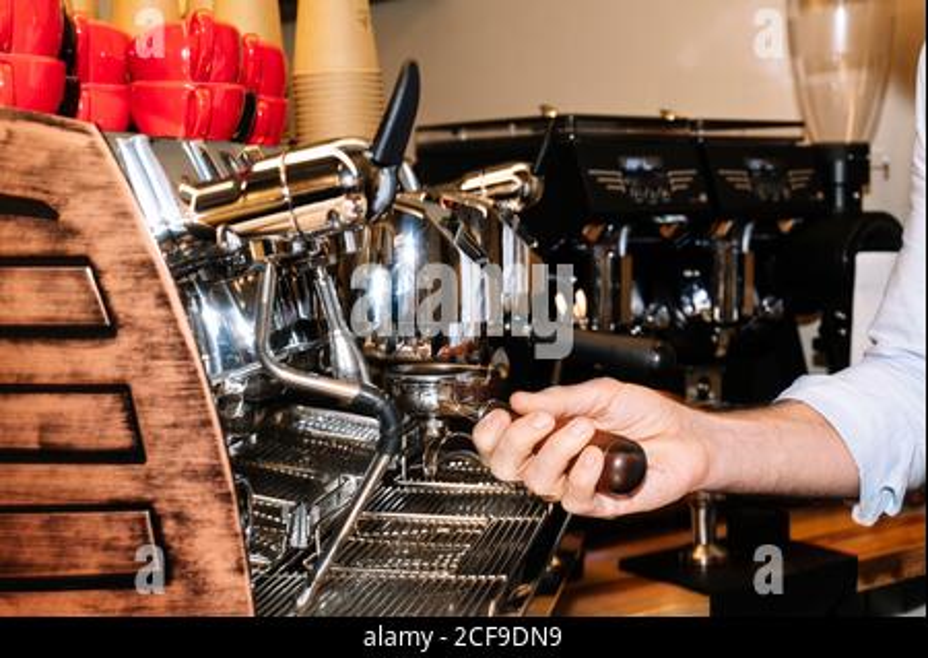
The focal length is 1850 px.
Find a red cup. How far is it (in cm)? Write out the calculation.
Position in the image: (188, 110)
Opposite edges: (133, 108), (242, 110)
Apparent span = √((242 − 133)² + (110 − 108)²) = 109 px
Actual span ≈ 8.0 cm
Distance from the camera = focal length × actual span / apparent span = 1850 × 8.0 / 109 = 135.8 cm
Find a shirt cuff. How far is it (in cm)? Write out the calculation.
Position in the image: (858, 446)
Opposite edges: (811, 376), (896, 514)
Apparent span = √((896 − 811)² + (514 − 376)²) = 162 px
Actual span ≈ 11.7 cm
Distance from the camera = focal length × actual span / apparent span = 1850 × 11.7 / 162 = 133.6 cm
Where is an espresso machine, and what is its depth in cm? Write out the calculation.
Position in the image: (355, 372)
Opposite edges: (273, 149), (454, 615)
Apparent span = √((454 − 273)² + (615 − 149)²) = 500 px
Actual span ≈ 36.3 cm
Distance from the camera = focal length × actual span / apparent span = 1850 × 36.3 / 500 = 134.3 cm
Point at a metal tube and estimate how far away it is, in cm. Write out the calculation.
Position in the image: (343, 531)
Opposite edges: (297, 615), (386, 454)
Apparent span = √((386 − 297)² + (615 − 454)²) = 184 px
Actual span ≈ 13.3 cm
Distance from the camera = focal length × actual span / apparent span = 1850 × 13.3 / 184 = 133.7 cm
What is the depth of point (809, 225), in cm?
173.2
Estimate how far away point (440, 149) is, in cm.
154.9
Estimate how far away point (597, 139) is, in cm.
157.5
